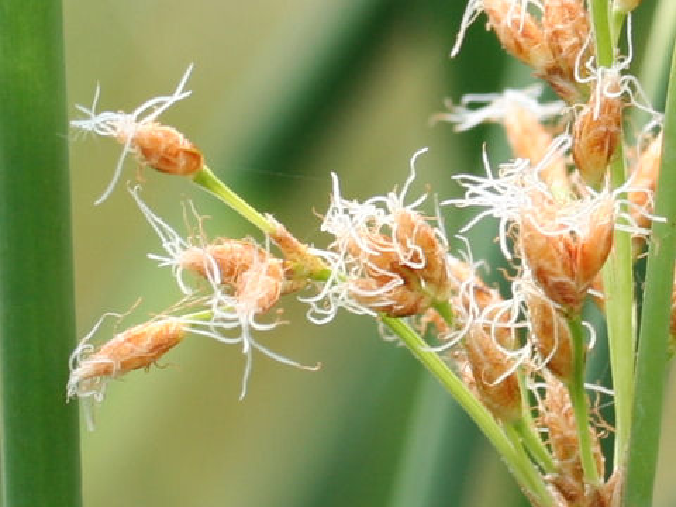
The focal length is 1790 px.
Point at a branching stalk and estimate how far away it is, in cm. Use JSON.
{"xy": [582, 402], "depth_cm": 8.9}
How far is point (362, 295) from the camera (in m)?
0.089
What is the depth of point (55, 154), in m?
0.084
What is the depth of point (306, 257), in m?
0.091
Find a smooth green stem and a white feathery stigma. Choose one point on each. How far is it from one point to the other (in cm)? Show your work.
Smooth green stem: at (620, 320), depth ≈ 9.0 cm
White feathery stigma: at (126, 123), depth ≈ 9.3 cm
Offset across the image ≈ 2.7 cm
Depth offset = 9.3 - 9.0 = 0.3 cm
Straight-line distance = sqrt(offset across the image^2 + depth offset^2) = sqrt(2.7^2 + 0.3^2) = 2.7 cm
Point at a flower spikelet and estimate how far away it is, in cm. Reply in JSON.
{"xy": [387, 252], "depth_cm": 9.1}
